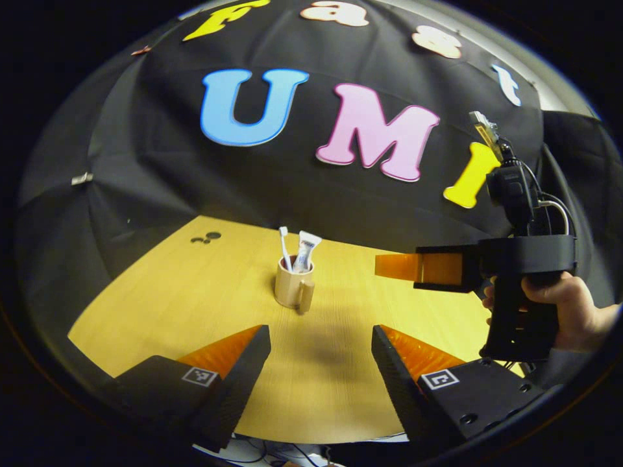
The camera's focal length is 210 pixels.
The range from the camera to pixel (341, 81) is 18.1 inches.
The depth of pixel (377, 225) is 28.6 inches.
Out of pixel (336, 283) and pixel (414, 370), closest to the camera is pixel (414, 370).
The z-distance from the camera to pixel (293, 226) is 30.2 inches.
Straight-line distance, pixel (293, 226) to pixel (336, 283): 12.4 inches.
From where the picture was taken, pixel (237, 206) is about 28.9 inches away.
